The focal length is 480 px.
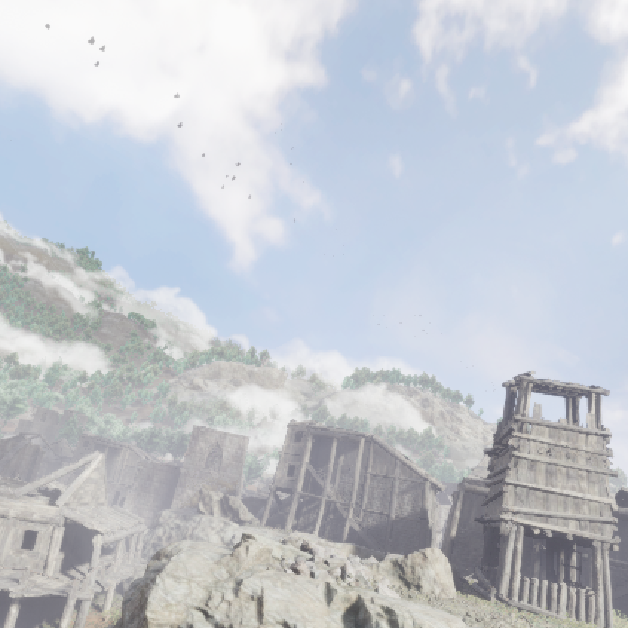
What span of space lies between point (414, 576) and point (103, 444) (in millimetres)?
67475

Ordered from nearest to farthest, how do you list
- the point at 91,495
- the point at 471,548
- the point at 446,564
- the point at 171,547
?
the point at 171,547 → the point at 446,564 → the point at 471,548 → the point at 91,495

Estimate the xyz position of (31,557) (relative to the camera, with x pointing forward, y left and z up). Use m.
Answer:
(21.29, 13.48, -11.85)

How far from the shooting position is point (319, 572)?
1183 cm

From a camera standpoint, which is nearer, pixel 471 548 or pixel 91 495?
pixel 471 548

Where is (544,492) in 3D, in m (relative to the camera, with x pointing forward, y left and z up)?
(16.30, -8.24, -6.57)

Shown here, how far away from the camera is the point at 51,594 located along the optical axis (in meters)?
19.7

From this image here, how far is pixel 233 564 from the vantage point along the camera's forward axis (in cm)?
1166

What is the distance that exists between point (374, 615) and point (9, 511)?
808 inches

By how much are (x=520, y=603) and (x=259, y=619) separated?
9710mm

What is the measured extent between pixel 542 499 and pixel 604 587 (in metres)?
3.24

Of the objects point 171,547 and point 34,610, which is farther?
point 34,610

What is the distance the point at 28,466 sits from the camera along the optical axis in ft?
146

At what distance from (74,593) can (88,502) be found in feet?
26.8

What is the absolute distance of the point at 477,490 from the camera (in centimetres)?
2646

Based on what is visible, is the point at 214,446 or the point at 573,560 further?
the point at 214,446

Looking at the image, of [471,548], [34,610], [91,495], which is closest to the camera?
[34,610]

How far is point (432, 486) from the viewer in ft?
121

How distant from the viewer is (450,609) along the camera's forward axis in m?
11.7

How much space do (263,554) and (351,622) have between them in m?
3.25

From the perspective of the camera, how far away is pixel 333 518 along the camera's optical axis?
36321 mm

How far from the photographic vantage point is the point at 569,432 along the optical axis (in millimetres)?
17328

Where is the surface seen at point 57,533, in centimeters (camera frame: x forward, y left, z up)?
(2184, 1250, -1093)
